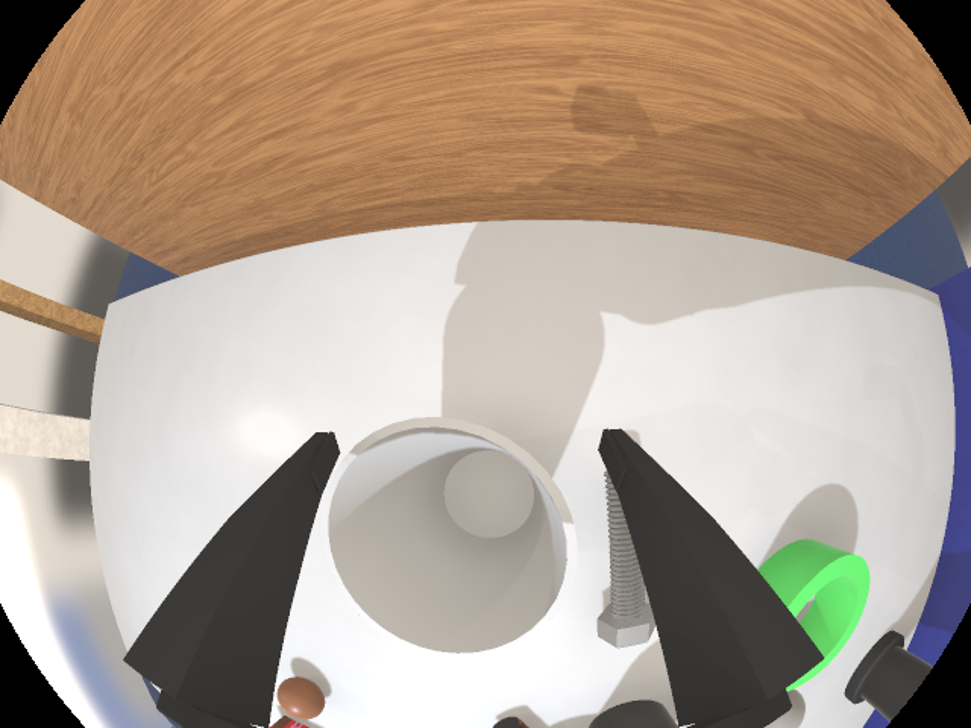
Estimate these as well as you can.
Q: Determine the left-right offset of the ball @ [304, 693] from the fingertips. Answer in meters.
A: left 0.14 m
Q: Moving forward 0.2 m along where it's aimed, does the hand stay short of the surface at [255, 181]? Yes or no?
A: yes
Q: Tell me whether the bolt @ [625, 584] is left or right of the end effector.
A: right
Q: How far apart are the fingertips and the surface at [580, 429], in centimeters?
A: 11 cm
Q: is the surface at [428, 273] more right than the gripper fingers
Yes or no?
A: no
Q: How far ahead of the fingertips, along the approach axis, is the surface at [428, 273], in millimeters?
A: 149 mm
